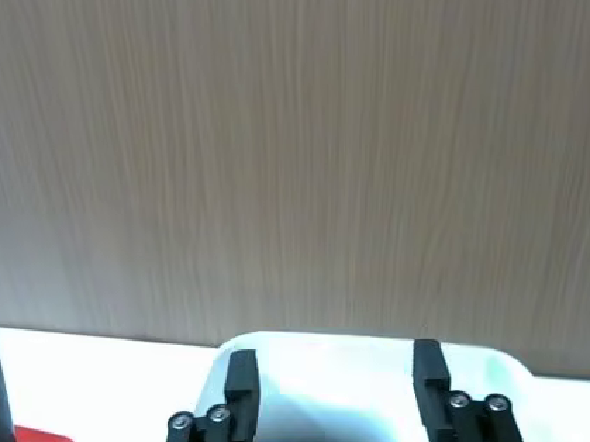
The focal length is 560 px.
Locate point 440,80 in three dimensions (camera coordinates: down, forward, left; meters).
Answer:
(-0.092, 0.357, -0.096)

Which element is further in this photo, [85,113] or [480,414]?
[85,113]

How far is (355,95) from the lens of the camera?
37.2cm

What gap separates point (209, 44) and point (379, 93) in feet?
0.394

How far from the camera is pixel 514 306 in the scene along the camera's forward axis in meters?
0.439

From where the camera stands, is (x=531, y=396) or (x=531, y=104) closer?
(x=531, y=396)

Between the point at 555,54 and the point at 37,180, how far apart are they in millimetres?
396

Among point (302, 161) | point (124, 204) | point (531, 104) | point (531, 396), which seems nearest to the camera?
point (531, 396)

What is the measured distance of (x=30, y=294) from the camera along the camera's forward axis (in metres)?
0.520

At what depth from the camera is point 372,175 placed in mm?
401

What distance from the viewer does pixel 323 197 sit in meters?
0.418

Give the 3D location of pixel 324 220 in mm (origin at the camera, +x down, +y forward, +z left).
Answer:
(-1, 428, -23)

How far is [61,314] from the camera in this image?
20.72 inches

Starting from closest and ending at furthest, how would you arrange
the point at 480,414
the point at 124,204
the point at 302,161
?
the point at 480,414, the point at 302,161, the point at 124,204

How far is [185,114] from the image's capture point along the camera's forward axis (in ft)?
1.320

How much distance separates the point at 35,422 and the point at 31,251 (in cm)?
14.1

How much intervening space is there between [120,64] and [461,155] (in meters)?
0.248

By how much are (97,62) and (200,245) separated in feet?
0.528

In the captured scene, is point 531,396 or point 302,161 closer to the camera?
point 531,396

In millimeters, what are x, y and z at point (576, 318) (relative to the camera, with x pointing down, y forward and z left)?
(78, 435, -225)

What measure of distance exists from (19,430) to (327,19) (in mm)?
321

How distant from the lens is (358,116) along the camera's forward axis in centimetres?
38.0

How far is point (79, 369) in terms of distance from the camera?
0.500m
